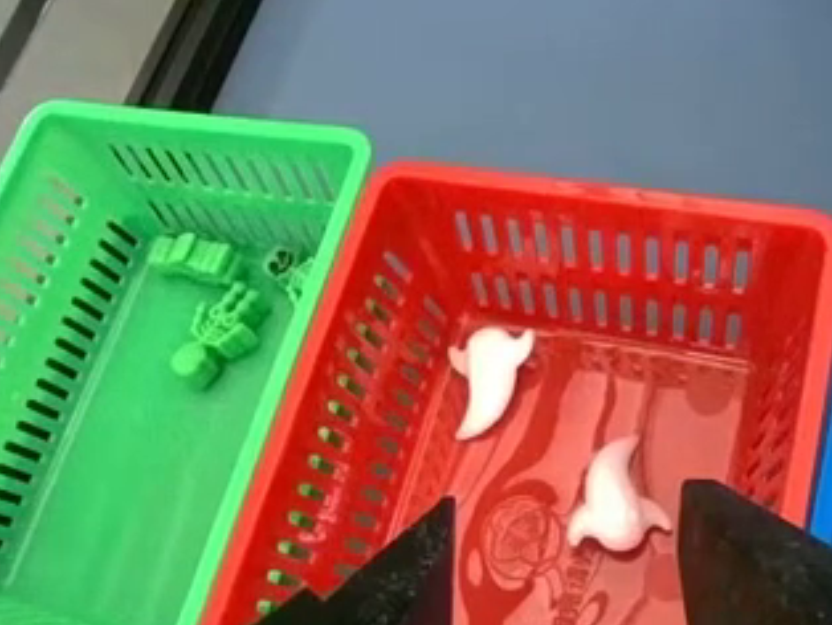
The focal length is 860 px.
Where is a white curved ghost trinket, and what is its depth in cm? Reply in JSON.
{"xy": [494, 356], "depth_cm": 23.7}
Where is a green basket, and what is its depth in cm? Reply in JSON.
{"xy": [11, 554], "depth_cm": 25.5}
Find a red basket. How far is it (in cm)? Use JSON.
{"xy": [676, 289], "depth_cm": 21.4}
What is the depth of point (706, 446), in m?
0.224
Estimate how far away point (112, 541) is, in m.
0.252
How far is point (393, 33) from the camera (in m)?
0.306
